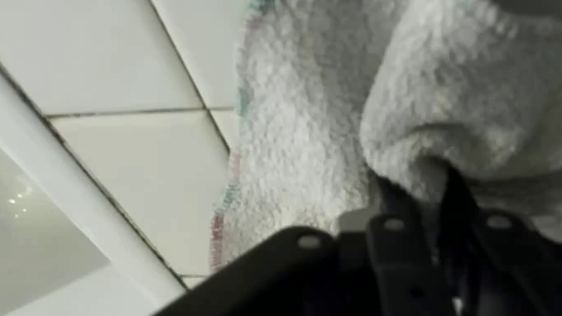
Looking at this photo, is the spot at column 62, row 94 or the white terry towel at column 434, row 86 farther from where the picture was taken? spot at column 62, row 94
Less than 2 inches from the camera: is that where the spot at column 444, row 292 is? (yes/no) No.
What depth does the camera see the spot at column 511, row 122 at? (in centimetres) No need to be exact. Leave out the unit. 14
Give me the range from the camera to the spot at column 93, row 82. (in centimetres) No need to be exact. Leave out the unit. 19
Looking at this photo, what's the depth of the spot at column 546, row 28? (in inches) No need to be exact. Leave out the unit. 5
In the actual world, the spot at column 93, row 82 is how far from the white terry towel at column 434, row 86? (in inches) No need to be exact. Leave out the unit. 4
